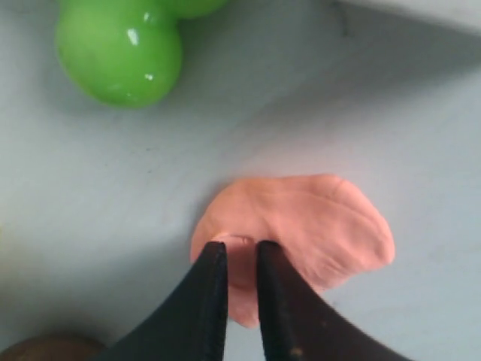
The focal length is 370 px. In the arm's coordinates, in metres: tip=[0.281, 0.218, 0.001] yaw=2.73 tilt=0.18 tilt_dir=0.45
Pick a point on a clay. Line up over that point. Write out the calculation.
Clay: at (333, 235)
Spot straight below the gripper: (244, 270)
Offset right in the image ≈ 0.026 m
Offset up in the image ≈ 0.019 m
Image right, in the arm's axes = (cos(yaw), sin(yaw)) = (cos(2.73), sin(2.73)) = (-0.916, 0.400)
Image up, in the arm's axes = (-sin(yaw), cos(yaw)) = (-0.400, -0.916)
Move = offset right * image right + offset up * image up = 0.026 * (-0.916, 0.400) + 0.019 * (-0.400, -0.916) = (-0.031, -0.007) m
Goal = tip + move = (0.281, 0.218) + (-0.031, -0.007) = (0.250, 0.211) m
Distance to move = sqrt((-0.031)^2 + (-0.007)^2) = 0.032 m
Lined up already (within 0.02 m)? 0.032 >= 0.02, so no
